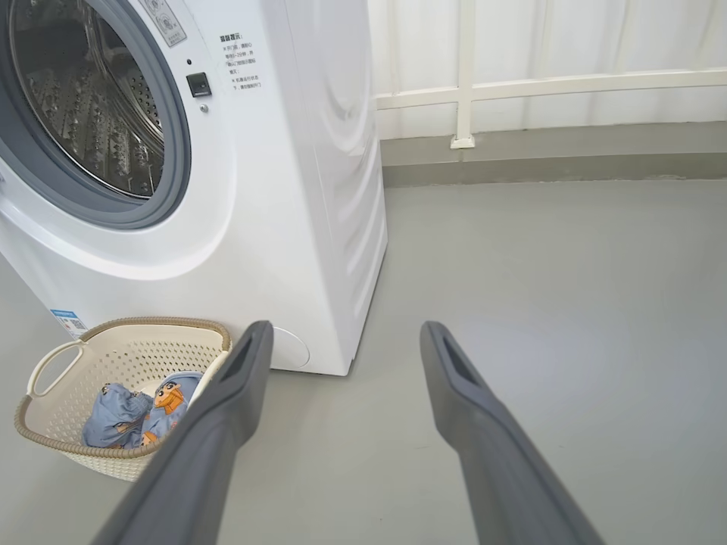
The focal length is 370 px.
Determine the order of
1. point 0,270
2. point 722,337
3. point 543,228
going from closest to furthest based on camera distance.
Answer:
point 722,337
point 543,228
point 0,270

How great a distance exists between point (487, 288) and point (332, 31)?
0.514m

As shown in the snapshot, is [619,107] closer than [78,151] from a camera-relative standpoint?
No

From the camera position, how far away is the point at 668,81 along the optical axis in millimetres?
927

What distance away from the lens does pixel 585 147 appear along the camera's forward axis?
103.3cm

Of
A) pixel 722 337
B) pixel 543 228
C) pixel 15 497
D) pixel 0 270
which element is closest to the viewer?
pixel 15 497

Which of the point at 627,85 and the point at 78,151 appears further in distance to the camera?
the point at 627,85

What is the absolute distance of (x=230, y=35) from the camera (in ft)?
1.003

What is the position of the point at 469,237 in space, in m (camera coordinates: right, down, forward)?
(0.243, -0.081, 0.883)

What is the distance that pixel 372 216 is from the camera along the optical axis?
0.707 metres

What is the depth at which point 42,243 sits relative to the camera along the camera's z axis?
0.525m

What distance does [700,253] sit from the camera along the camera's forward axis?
2.402 ft

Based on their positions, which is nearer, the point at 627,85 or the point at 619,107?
the point at 627,85

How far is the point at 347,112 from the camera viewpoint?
51.5 cm

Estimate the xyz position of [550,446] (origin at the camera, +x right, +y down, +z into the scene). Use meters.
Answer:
(0.232, 0.218, 0.479)

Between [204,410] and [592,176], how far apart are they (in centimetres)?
116.2

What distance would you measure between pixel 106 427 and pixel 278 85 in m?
0.498

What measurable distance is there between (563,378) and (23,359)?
1.035m

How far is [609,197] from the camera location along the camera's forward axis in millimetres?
941

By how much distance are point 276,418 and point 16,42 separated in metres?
0.622

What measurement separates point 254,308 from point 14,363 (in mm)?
642

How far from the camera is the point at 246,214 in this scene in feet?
1.360

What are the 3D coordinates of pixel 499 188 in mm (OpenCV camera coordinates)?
(374, -234, 1064)
